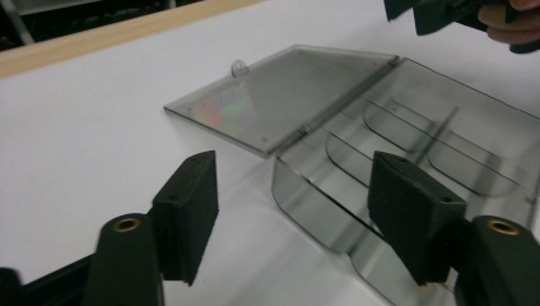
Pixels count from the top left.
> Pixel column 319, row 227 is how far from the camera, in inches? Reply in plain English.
The depth is 6.5 inches.
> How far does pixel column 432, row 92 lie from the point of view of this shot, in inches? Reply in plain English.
Looks like 9.9 inches.
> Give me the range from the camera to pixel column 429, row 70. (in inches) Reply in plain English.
Maybe 9.5 inches.
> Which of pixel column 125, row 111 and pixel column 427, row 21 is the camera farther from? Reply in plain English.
Pixel column 125, row 111, it's more distant.
